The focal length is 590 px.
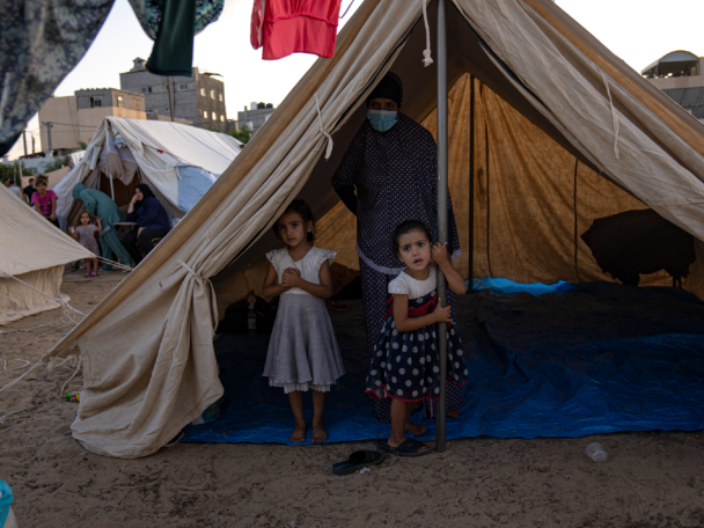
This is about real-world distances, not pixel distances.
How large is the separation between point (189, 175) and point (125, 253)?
1944mm

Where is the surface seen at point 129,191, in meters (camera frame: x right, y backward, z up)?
(-4.34, -11.62, 1.42)

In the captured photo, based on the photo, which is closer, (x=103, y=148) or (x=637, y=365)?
(x=637, y=365)

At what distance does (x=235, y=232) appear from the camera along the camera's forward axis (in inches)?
106

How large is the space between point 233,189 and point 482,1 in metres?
1.41

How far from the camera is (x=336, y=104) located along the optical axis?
8.63 ft

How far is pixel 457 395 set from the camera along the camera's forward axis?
122 inches

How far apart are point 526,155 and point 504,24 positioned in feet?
11.4

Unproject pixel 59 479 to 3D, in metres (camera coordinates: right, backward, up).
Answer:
(-1.33, -2.74, -0.98)

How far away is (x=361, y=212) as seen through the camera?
10.2 feet

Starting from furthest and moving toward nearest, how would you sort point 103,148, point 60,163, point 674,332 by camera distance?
1. point 60,163
2. point 103,148
3. point 674,332

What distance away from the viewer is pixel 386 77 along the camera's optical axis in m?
2.95

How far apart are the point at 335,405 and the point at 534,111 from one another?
2313 millimetres

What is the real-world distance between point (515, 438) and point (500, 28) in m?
1.94

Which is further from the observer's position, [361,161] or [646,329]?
[646,329]

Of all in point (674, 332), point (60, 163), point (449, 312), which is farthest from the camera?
point (60, 163)

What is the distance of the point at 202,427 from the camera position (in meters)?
3.19

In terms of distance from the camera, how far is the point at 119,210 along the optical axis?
37.1 feet

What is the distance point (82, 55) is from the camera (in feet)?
6.22

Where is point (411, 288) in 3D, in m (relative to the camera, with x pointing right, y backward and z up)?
(0.28, -2.70, -0.11)

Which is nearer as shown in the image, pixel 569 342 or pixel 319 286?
pixel 319 286

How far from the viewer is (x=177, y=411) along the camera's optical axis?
112 inches

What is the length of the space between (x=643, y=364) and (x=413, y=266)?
2.04 metres
